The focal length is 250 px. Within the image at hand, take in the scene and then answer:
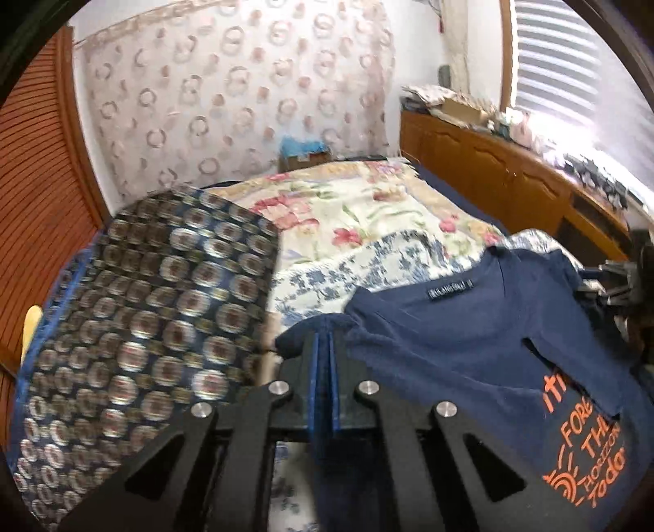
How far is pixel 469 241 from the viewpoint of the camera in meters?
0.750

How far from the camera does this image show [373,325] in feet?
0.673

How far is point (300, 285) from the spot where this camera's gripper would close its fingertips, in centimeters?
45.0

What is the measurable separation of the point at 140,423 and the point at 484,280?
0.327 meters

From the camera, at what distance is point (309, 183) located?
3.588ft

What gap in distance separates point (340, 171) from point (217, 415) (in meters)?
1.244

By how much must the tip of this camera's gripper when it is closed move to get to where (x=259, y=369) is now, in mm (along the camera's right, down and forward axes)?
(-38, 22, 4)

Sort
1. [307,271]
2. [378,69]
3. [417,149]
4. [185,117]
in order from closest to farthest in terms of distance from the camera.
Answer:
[307,271] → [185,117] → [378,69] → [417,149]

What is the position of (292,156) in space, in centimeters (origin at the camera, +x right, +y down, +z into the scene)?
(-22.5, -80.6, 162.6)

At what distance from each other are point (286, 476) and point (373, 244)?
579 mm

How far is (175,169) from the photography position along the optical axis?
149.0 cm

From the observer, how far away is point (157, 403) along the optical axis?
8.8cm

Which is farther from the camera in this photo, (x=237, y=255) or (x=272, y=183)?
(x=272, y=183)

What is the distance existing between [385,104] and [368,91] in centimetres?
21.6

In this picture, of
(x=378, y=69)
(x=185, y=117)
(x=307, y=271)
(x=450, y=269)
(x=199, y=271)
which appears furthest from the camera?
(x=378, y=69)

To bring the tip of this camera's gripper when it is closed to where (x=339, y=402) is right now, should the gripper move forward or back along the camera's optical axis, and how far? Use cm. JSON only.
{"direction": "back", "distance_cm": 5.1}

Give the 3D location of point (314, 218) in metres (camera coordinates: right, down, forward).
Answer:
(-0.037, -0.188, 0.879)

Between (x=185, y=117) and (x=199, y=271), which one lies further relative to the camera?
(x=185, y=117)

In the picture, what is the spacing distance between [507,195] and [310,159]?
1305 mm

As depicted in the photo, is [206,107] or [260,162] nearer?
[206,107]

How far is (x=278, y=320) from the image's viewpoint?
0.214 m

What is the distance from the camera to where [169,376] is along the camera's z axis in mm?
98

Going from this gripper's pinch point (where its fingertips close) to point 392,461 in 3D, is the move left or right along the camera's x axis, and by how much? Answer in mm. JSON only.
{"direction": "right", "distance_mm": 18}

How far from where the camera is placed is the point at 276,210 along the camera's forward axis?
3.049 feet

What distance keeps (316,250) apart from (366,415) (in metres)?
0.673

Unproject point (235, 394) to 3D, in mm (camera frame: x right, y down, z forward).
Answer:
(-44, 61, 108)

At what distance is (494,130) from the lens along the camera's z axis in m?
1.223
